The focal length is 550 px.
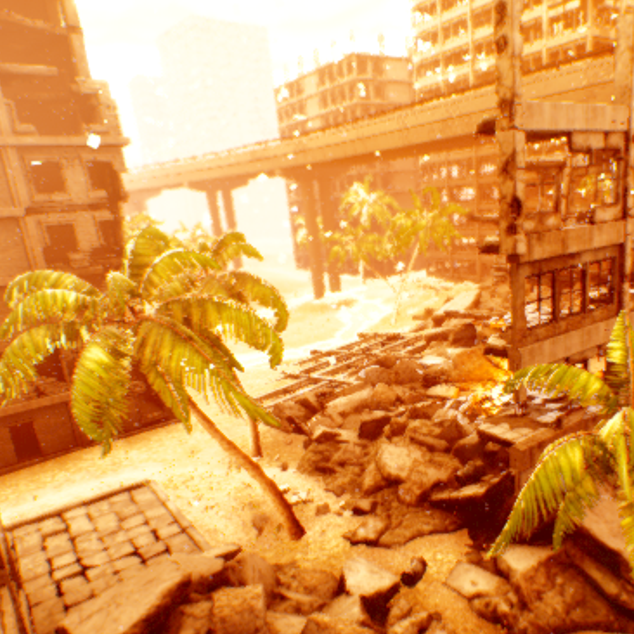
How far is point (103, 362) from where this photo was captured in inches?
627

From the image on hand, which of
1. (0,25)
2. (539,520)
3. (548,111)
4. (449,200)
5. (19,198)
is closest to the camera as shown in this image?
(548,111)

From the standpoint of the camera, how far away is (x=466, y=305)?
1652 inches

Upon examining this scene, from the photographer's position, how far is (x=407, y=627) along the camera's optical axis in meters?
13.2

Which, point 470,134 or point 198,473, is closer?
point 198,473

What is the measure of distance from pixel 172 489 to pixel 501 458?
555 inches

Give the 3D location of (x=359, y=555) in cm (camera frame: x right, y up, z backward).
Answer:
(145, -784, -1749)

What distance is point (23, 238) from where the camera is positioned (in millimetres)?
29467

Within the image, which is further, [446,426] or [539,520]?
[446,426]

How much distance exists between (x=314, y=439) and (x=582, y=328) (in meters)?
12.5

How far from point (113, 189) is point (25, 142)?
5.69 meters

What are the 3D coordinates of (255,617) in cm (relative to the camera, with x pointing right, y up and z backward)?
(-132, -676, -1216)

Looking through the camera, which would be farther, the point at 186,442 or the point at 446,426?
the point at 186,442

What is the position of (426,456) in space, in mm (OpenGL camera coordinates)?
(4449, -5611, -21247)

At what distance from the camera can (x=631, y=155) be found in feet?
51.4

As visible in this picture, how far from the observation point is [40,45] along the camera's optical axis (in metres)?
35.3

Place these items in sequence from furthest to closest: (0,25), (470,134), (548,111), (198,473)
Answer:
1. (470,134)
2. (0,25)
3. (198,473)
4. (548,111)

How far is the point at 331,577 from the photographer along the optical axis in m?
16.4

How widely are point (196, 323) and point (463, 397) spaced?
14494mm

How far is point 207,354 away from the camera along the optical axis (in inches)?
631

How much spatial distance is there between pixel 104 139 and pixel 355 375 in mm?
18202

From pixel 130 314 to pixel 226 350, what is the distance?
11.0ft

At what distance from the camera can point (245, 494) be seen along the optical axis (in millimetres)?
22888
